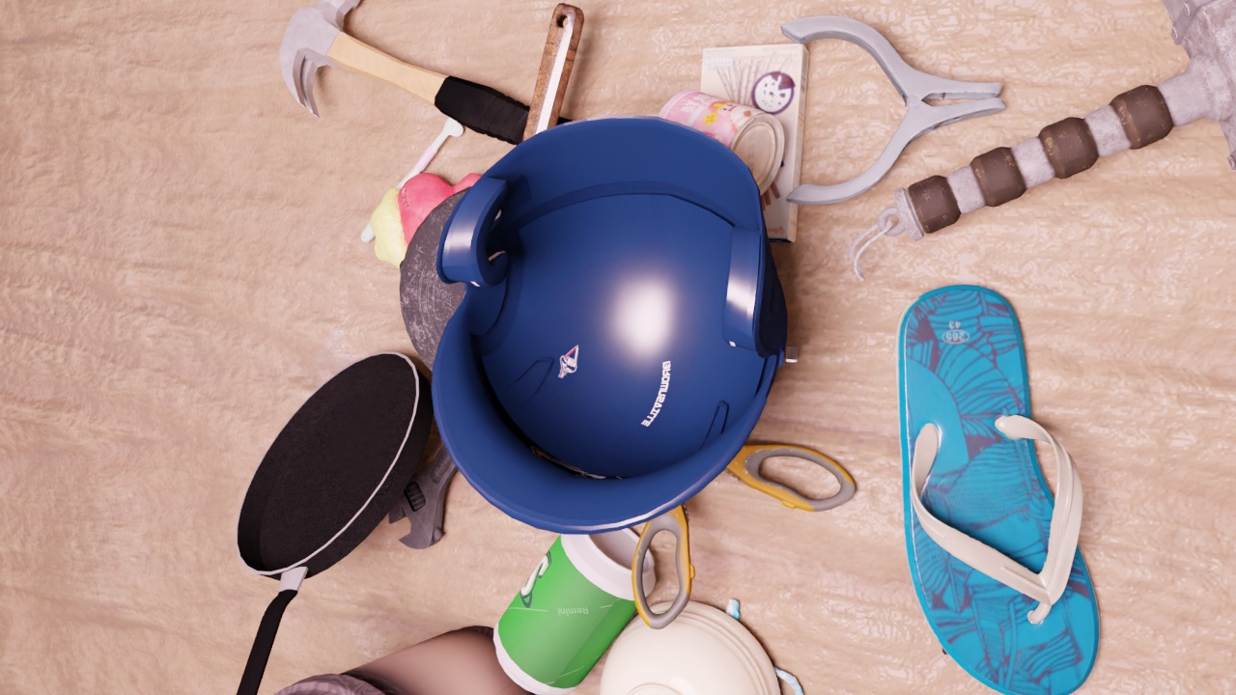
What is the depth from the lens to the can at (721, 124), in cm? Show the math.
Edge pixels: (672, 96), (775, 177)
Actual size across the view: about 9.6 cm
Size in the image = sqrt((775 - 672)^2 + (177 - 96)^2) = 131 px
Focal length: about 890 px
Distance = focal length * actual size / size in the image = 890 * 9.6 / 131 = 65.2 cm
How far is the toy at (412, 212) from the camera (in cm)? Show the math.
Edge pixels: (476, 173), (391, 264)
Actual size across the view: about 11.5 cm
Size in the image = sqrt((476 - 391)^2 + (264 - 173)^2) = 125 px
Distance = focal length * actual size / size in the image = 890 * 11.5 / 125 = 81.9 cm
